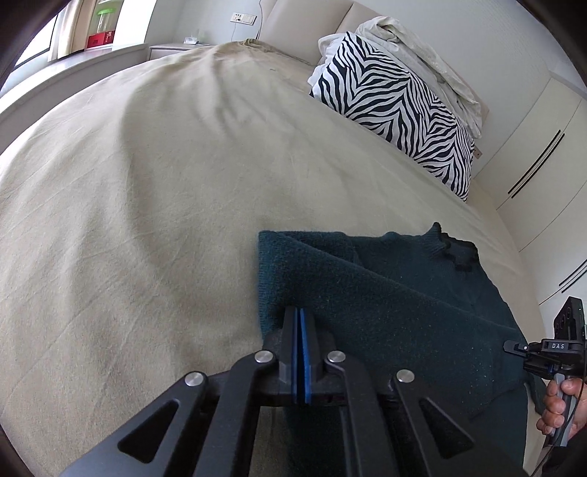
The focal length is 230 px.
The direct distance between the dark teal knit sweater at x=396, y=293 and pixel x=295, y=158 works out to 151 mm.
The straight-line distance between pixel x=237, y=341 and the beige bed sheet at x=146, y=220 is 80 mm.
In the comparison between the dark teal knit sweater at x=396, y=293 and the zebra-striped pillow at x=400, y=110, the closer to the camera is the dark teal knit sweater.
In the real scene, pixel x=140, y=254 and the zebra-striped pillow at x=400, y=110 are separated by 582 mm, point to point.
